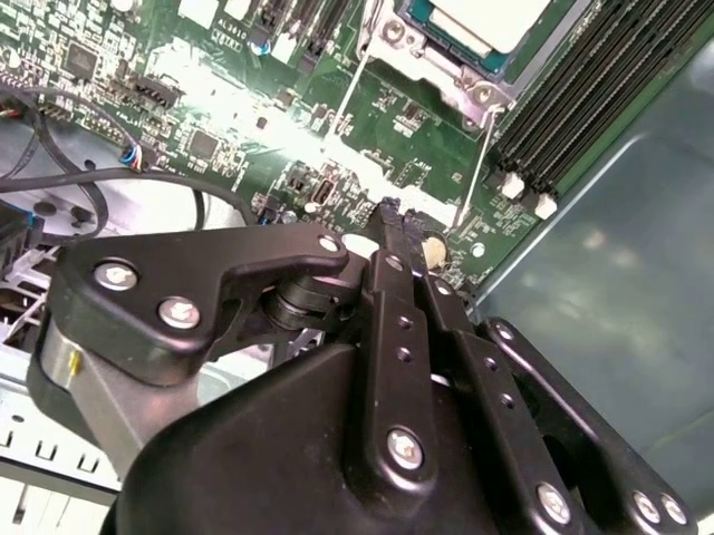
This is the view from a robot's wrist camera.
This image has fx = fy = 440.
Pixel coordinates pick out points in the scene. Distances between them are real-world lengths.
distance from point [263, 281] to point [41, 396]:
0.045 m.
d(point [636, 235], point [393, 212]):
0.098 m.
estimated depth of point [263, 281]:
0.098 m.
